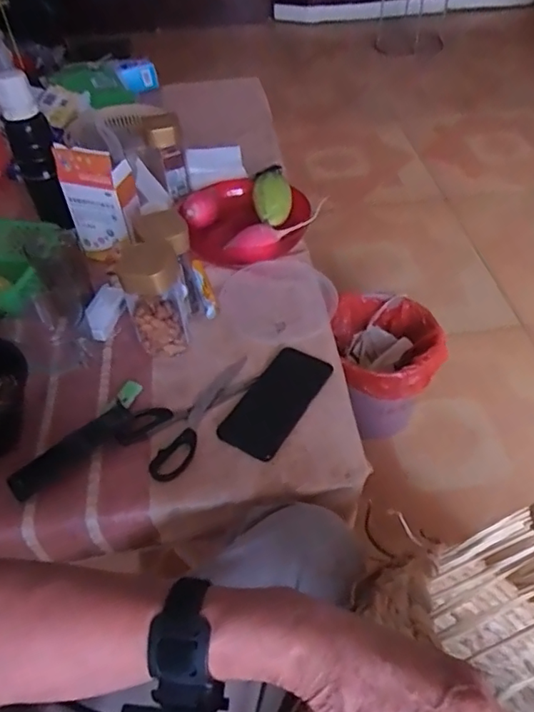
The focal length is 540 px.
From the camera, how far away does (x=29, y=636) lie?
1.021ft

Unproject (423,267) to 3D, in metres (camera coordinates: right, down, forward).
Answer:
(0.425, -0.239, 1.464)

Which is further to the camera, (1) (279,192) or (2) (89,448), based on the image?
(1) (279,192)

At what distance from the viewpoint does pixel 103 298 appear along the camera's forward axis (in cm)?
78.4

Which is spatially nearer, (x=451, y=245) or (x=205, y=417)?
(x=205, y=417)

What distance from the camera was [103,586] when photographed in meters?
0.338

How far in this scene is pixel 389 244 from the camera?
1498 millimetres

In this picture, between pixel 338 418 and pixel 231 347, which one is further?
pixel 231 347

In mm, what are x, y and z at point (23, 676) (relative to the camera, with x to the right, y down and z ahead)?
(-140, 184, 310)

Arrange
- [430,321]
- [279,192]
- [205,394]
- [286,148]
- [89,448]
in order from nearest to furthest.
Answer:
1. [89,448]
2. [205,394]
3. [279,192]
4. [430,321]
5. [286,148]

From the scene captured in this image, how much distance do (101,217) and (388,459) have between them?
70.4 centimetres

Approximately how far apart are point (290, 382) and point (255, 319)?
13.4 cm

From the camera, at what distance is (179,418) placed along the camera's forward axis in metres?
0.654

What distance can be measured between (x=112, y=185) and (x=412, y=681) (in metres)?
0.695

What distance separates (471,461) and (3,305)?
3.051ft

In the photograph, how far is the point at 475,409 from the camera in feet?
3.775

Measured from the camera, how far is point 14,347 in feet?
2.141

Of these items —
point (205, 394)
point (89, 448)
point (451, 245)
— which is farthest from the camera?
point (451, 245)

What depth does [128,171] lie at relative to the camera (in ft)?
2.565

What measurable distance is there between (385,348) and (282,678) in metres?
0.859

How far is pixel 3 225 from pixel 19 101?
0.184 m

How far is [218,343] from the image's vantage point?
743 millimetres

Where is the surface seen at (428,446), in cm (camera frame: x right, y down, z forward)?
(34.7, 19.4, 116.0)
